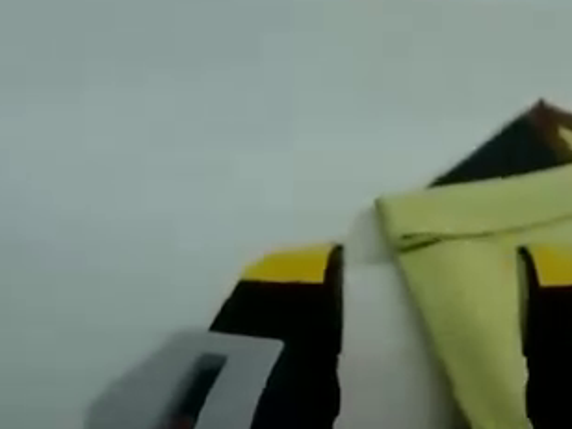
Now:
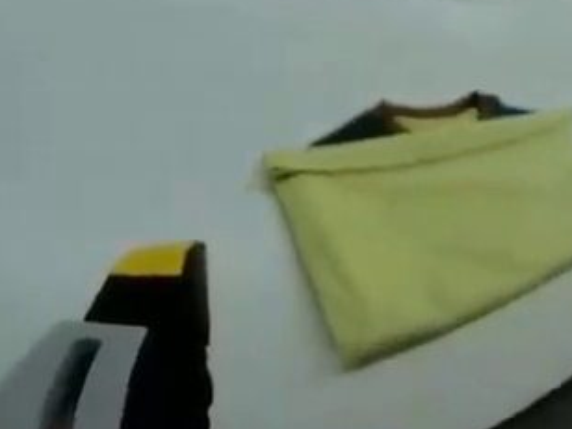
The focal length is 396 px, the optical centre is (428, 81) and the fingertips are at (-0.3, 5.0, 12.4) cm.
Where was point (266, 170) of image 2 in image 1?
[389, 235]
